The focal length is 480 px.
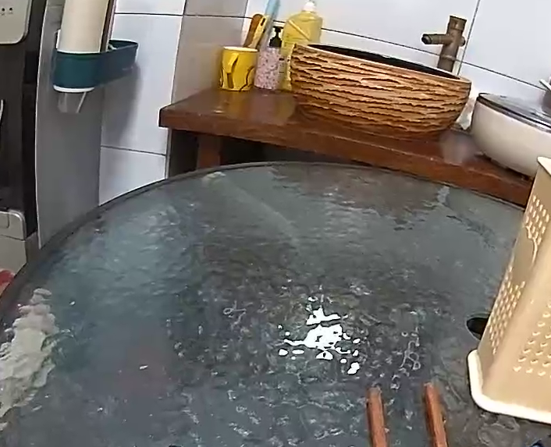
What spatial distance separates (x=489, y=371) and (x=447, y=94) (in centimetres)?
71.3

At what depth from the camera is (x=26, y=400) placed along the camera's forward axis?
0.242m

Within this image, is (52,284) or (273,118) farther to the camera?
(273,118)

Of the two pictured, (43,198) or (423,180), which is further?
(43,198)

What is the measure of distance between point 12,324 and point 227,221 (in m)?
0.241

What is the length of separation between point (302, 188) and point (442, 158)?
1.252 feet

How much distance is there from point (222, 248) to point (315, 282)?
0.092 meters

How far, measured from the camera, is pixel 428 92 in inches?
33.24

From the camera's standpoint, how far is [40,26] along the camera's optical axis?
0.689 meters

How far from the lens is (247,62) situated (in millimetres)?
1138

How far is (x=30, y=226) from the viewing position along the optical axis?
0.833 m

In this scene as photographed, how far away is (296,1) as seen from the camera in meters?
1.210

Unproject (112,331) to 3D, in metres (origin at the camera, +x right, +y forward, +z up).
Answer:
(-0.113, 0.309, -0.068)

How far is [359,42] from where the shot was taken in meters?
1.218

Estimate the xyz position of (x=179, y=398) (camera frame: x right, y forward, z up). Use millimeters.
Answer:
(-59, 262, -98)

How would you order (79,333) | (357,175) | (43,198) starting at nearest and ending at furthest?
1. (79,333)
2. (357,175)
3. (43,198)

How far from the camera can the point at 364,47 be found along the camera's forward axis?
4.001 ft

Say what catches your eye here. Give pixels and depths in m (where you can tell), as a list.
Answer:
- wooden counter (300, 129): 0.885 m
- white pot (542, 129): 0.781 m
- round glass table (207, 292)
- woven basin (378, 86): 0.840 m
